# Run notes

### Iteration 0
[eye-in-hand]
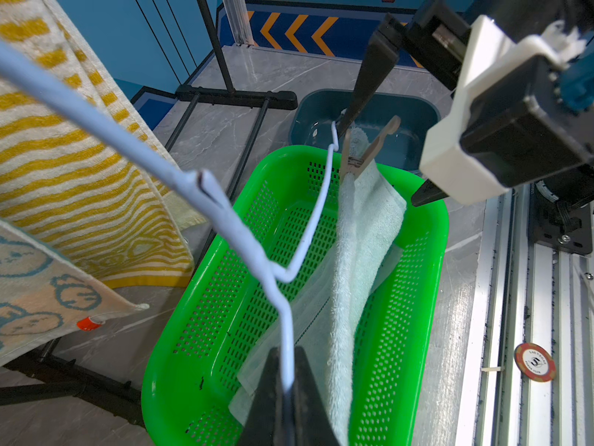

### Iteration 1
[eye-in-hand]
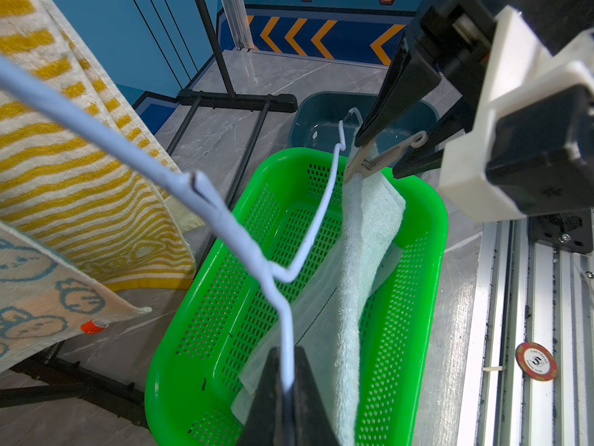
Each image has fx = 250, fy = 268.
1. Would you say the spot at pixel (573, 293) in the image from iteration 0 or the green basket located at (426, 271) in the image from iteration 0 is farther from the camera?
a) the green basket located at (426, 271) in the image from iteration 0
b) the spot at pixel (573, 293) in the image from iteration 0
b) the spot at pixel (573, 293) in the image from iteration 0

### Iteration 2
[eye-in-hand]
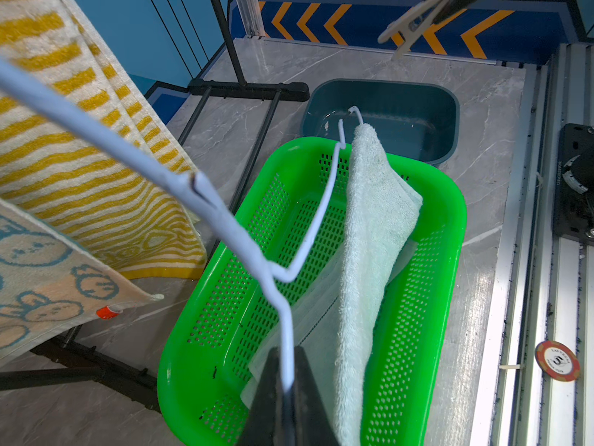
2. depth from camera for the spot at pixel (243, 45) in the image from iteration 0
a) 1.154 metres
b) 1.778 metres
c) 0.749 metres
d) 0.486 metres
c) 0.749 metres
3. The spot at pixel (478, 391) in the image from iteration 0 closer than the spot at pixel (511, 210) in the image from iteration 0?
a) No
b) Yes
b) Yes
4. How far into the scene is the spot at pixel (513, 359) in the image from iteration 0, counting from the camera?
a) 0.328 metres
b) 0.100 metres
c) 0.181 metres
a) 0.328 metres
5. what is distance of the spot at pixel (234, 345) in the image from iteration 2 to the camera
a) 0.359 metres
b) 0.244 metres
a) 0.359 metres
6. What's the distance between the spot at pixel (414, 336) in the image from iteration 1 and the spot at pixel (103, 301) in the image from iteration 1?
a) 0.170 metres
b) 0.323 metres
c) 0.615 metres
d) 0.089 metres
b) 0.323 metres
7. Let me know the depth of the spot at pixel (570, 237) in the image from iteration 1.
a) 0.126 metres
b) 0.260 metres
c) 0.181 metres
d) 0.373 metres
d) 0.373 metres
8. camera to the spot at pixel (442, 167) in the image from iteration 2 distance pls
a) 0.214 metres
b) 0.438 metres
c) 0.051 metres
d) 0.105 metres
b) 0.438 metres
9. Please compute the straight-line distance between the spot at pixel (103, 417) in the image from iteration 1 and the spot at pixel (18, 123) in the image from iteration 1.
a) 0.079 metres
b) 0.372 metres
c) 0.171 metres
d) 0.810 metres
b) 0.372 metres
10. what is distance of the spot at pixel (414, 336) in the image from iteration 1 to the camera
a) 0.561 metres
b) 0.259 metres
b) 0.259 metres
